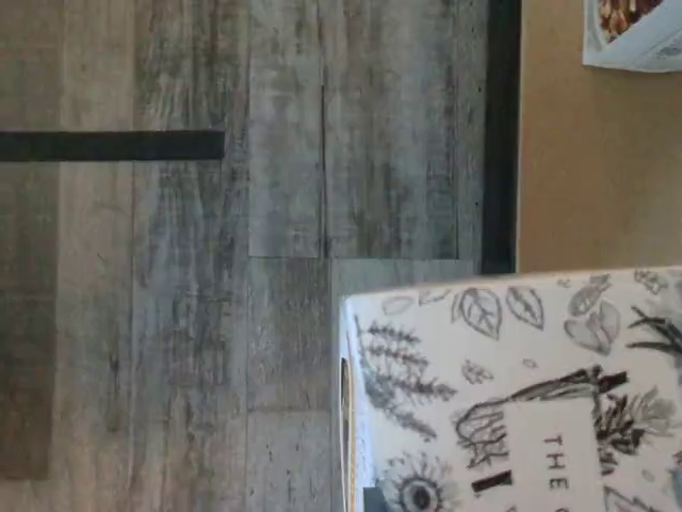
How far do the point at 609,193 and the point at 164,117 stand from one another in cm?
26.8

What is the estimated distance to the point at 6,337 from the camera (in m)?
0.399

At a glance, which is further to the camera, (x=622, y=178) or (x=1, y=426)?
(x=1, y=426)

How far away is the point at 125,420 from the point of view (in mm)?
401

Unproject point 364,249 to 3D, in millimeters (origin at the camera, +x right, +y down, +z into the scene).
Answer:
(10, -12, 412)

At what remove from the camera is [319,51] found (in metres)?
0.413

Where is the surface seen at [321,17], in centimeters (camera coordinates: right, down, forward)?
(-1.8, -16.0, 41.3)

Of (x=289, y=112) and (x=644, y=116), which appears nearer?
(x=644, y=116)

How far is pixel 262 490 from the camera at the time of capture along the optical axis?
0.404 m

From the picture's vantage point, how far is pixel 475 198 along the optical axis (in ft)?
1.362

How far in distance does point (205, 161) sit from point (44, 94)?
107 millimetres

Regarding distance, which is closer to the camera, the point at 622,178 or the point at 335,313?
the point at 622,178

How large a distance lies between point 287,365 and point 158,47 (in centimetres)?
21.6

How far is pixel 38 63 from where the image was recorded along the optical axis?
40.4cm

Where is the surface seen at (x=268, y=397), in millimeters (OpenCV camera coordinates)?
(-52, 82, 406)

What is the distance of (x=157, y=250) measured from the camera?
40.5cm

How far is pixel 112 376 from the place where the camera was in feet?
1.318

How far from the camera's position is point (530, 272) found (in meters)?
0.342

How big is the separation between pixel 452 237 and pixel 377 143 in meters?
0.077

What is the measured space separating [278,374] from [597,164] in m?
0.224

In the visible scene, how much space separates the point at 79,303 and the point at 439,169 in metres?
0.242
